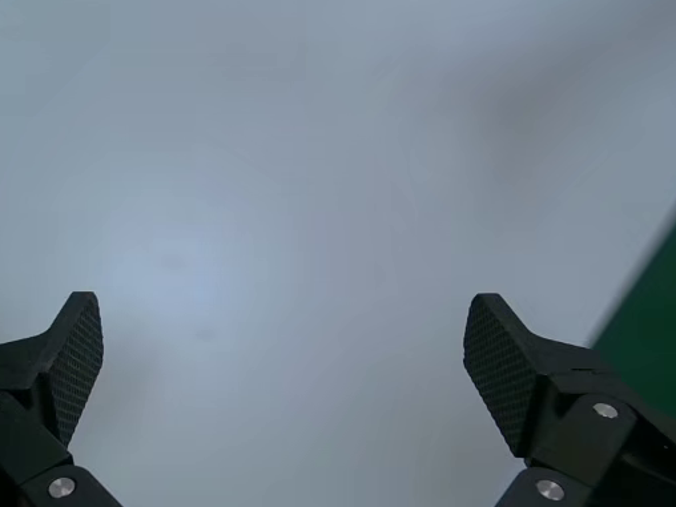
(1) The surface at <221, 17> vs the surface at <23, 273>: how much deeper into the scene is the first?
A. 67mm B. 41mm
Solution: A
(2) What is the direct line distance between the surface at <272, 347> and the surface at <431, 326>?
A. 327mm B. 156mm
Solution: B
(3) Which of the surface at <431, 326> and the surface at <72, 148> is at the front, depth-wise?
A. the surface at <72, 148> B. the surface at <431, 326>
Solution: A
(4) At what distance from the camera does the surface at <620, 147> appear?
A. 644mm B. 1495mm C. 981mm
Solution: A
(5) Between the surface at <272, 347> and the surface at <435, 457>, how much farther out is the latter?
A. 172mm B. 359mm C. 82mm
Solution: C
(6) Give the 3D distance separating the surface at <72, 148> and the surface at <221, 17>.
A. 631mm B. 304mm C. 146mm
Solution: C
